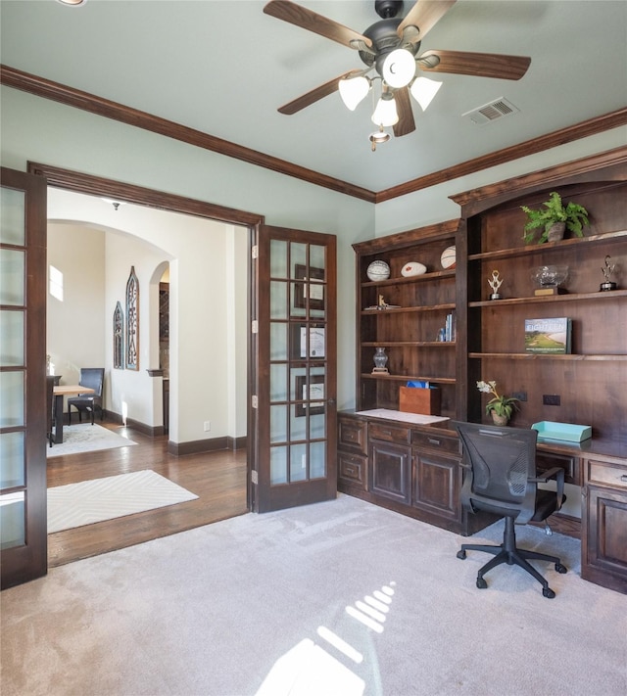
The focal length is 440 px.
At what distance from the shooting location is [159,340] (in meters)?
6.91

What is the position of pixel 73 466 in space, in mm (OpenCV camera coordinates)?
(-2799, 1385, 5109)

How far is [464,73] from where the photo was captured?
196 centimetres

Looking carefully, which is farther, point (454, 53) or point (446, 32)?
point (446, 32)

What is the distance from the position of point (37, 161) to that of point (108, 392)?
6535 millimetres

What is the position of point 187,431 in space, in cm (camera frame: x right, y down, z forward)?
(-163, 108, 568)

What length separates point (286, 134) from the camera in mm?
3338

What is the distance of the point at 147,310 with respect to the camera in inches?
268

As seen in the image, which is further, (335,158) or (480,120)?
(335,158)

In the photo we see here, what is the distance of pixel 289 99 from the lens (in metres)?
2.87

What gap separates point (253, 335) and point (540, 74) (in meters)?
2.65

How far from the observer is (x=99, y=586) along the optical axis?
8.32 feet

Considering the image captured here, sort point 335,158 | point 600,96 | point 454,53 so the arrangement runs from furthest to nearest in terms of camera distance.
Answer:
point 335,158, point 600,96, point 454,53

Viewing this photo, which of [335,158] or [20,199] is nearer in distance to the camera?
[20,199]

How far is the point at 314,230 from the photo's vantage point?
4.20 meters

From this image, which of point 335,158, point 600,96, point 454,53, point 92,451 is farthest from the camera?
point 92,451

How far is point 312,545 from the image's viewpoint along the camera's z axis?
3055mm

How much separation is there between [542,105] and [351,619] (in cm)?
336

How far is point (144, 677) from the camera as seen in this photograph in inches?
72.0

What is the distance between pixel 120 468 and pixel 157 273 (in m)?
2.97

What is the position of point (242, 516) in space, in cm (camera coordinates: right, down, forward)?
(-59, 139, 360)

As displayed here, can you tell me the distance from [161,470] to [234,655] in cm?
328

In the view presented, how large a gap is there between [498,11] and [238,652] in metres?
3.26
